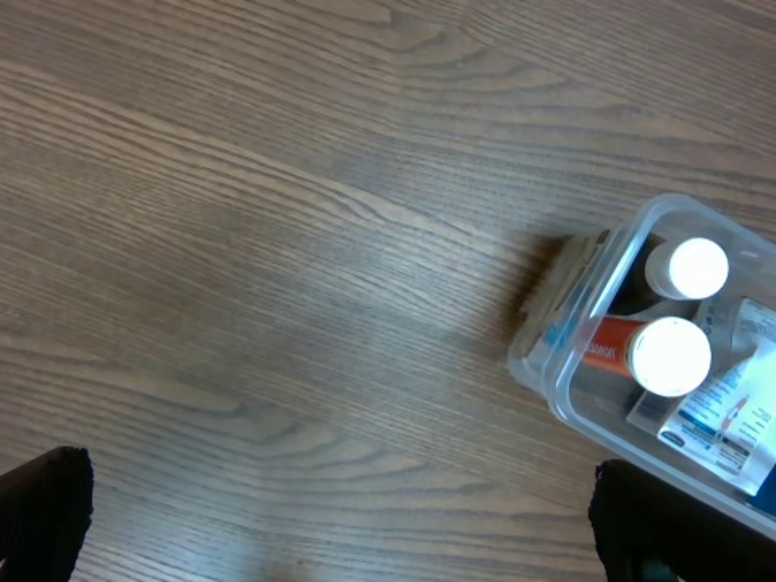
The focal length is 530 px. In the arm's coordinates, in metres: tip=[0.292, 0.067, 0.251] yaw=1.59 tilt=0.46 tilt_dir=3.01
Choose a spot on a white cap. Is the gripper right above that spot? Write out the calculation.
White cap: at (670, 350)
Spot straight below the gripper: (310, 340)
Offset right in the picture: about 0.150 m
Offset up in the picture: about 0.009 m
Picture right, in the arm's axes = (cos(yaw), sin(yaw)) = (cos(1.59), sin(1.59)) = (-0.019, 1.000)
Picture up, in the arm's axes = (-sin(yaw), cos(yaw)) = (-1.000, -0.019)
Move = offset right * picture right + offset up * picture up = 0.150 * (-0.019, 1.000) + 0.009 * (-1.000, -0.019) = (-0.012, 0.150) m
Goal = tip + move = (0.292, 0.067) + (-0.012, 0.150) = (0.280, 0.217) m
Length of the move = sqrt((-0.012)^2 + 0.150^2) = 0.150 m
Lined up (within 0.02 m)? 0.150 >= 0.02, so no
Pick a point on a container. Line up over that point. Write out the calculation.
Container: at (590, 395)
Spot straight below the gripper: (310, 340)
Offset right in the picture: about 0.195 m
Offset up in the picture: about -0.039 m
Picture right, in the arm's axes = (cos(yaw), sin(yaw)) = (cos(1.59), sin(1.59)) = (-0.019, 1.000)
Picture up, in the arm's axes = (-sin(yaw), cos(yaw)) = (-1.000, -0.019)
Move = offset right * picture right + offset up * picture up = 0.195 * (-0.019, 1.000) + (-0.039) * (-1.000, -0.019) = (0.035, 0.196) m
Goal = tip + move = (0.292, 0.067) + (0.035, 0.196) = (0.327, 0.263) m
Length of the move = sqrt(0.035^2 + 0.196^2) = 0.199 m
Lined up before moving (within 0.02 m)? 0.199 >= 0.02, so no
